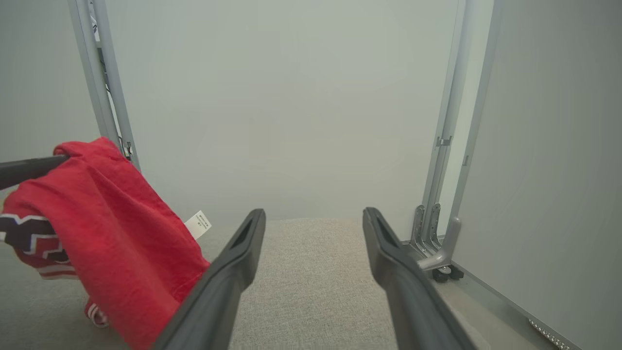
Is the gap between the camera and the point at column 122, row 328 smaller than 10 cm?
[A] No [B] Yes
A
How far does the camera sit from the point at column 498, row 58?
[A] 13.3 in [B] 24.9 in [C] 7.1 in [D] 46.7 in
B
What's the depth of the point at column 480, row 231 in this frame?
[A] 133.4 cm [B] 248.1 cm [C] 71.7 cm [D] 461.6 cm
C
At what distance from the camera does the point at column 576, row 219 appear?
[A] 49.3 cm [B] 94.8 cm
A
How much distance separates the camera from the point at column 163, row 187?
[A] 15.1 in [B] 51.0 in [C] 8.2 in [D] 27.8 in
D
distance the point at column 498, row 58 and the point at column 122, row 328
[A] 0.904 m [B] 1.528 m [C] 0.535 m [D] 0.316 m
A
